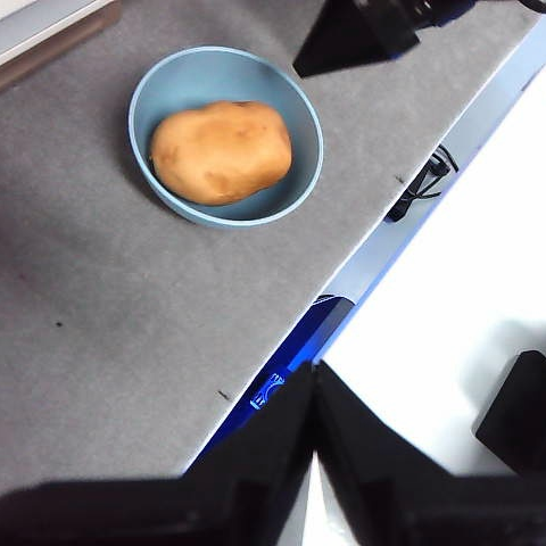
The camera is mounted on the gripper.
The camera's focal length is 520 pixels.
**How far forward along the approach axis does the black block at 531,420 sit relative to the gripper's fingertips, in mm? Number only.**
227

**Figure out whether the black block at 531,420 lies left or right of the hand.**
right

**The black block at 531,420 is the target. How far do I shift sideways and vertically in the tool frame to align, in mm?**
right 166 / down 173

